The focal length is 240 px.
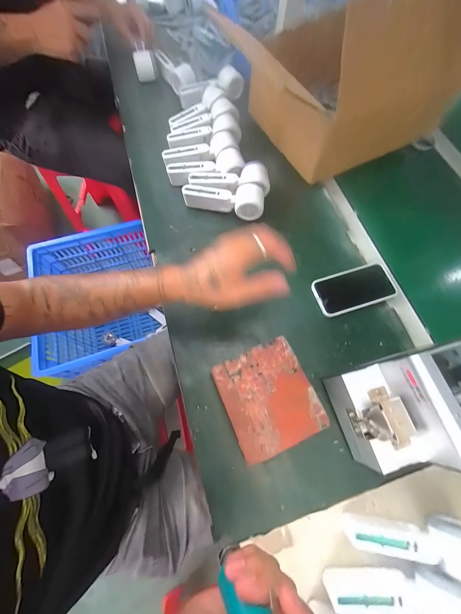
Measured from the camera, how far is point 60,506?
0.883ft

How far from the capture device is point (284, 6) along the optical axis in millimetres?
552

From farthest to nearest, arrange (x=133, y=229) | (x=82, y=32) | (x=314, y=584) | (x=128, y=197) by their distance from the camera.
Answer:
(x=128, y=197) → (x=133, y=229) → (x=82, y=32) → (x=314, y=584)

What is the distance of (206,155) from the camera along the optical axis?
0.542 meters

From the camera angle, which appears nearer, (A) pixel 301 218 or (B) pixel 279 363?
(B) pixel 279 363

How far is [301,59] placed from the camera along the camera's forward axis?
1.743ft

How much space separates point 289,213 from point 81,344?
970mm

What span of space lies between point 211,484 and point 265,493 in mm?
80

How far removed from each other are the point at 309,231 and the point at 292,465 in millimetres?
424

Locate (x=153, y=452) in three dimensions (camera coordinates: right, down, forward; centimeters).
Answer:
(-15.5, 29.2, 49.3)

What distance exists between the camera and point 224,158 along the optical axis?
0.519m

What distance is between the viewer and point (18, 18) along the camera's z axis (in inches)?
20.52

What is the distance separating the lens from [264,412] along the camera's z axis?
13.90 inches

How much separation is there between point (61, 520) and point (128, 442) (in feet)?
0.706

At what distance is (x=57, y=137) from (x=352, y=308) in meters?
0.934

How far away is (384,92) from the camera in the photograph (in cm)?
43.5

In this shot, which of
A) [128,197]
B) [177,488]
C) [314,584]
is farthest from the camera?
[128,197]

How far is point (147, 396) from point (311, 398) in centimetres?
36.5

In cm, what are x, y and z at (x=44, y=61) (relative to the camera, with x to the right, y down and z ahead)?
(-51.3, -67.8, 67.4)

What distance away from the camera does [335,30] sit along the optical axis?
51.1 cm

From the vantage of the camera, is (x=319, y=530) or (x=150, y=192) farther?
(x=150, y=192)

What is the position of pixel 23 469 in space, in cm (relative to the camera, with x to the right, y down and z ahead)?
(-20.2, 15.8, 23.9)

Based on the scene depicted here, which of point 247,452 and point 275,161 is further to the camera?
point 275,161
